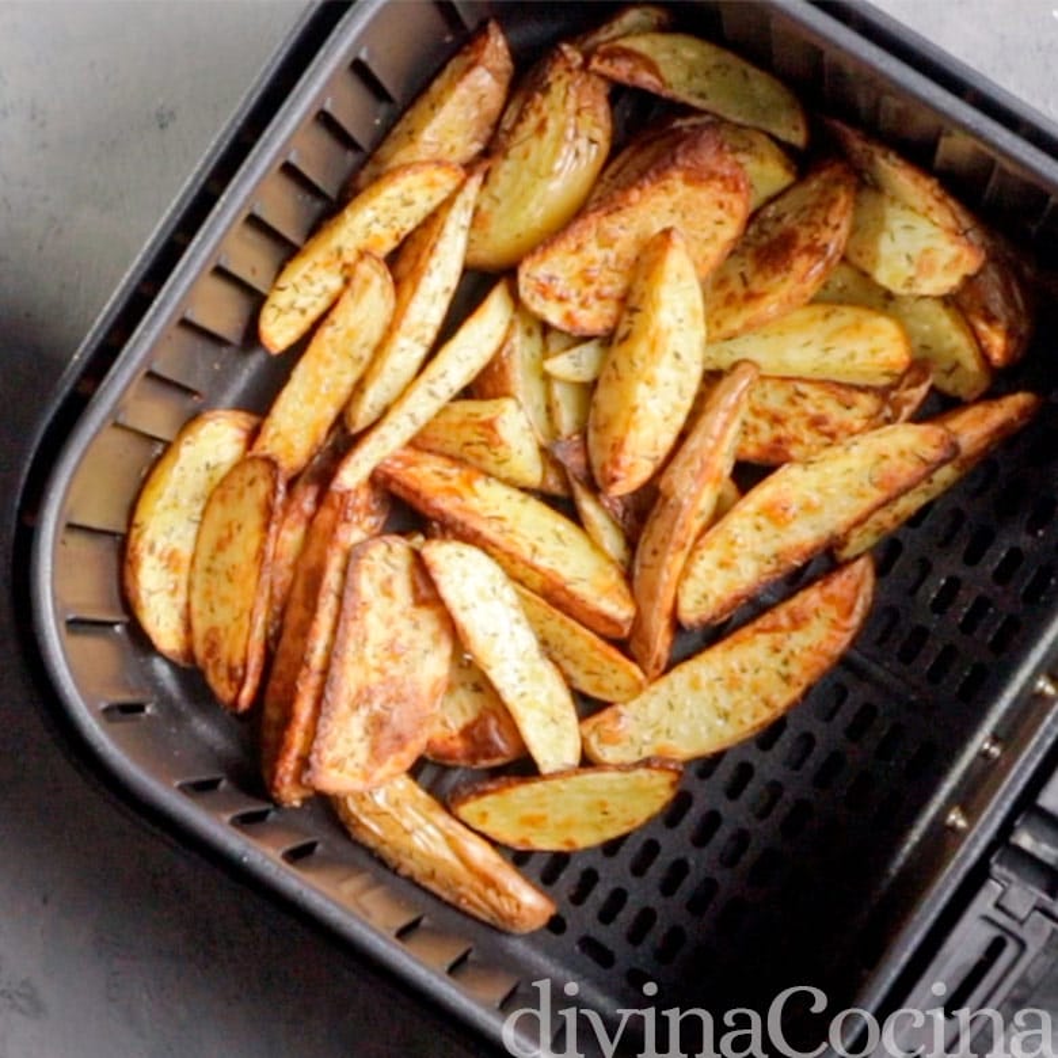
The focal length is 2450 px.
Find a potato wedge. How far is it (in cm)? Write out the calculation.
Pixel: (312, 636)
Opposite edges: (271, 794), (353, 490)
Size in the image = √((353 - 271)² + (794 - 490)²) = 315 px
True size ≈ 7.6 cm
Distance from the camera = focal length × true size / size in the image = 2450 × 7.6 / 315 = 59.1 cm
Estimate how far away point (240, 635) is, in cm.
58.7
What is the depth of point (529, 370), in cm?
61.3
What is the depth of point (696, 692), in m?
0.604
